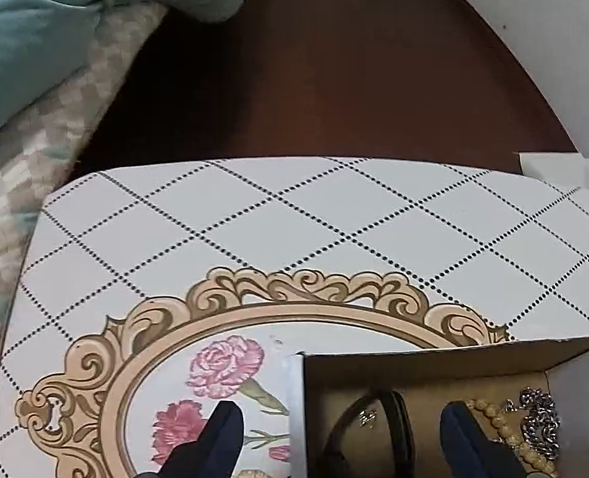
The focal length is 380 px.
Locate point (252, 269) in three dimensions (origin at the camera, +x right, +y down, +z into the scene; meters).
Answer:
(-0.028, 0.020, 0.250)

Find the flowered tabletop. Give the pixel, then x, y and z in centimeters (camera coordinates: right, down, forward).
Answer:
[274,215], at (-1.4, -1.7, 27.2)

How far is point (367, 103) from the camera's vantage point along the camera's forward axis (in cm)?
103.2

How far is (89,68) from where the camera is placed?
41.3 cm

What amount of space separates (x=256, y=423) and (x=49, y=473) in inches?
5.95

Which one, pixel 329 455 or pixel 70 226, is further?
pixel 70 226

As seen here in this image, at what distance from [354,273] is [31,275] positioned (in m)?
0.251

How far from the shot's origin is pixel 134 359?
0.712 ft

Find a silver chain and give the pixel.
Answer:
(539,422)

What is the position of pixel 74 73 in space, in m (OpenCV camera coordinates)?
(-0.282, -0.223, 0.394)

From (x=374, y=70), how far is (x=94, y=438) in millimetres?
1219

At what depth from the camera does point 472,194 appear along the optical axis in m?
0.287

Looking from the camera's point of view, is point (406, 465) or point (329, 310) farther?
point (329, 310)

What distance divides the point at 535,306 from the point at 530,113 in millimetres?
1166

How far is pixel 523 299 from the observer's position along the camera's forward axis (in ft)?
0.778

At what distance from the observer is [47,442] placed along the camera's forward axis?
7.28 inches

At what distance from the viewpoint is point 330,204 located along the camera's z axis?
27.8cm

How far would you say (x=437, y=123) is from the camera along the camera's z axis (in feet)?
3.291

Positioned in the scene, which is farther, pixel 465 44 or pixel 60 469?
pixel 465 44
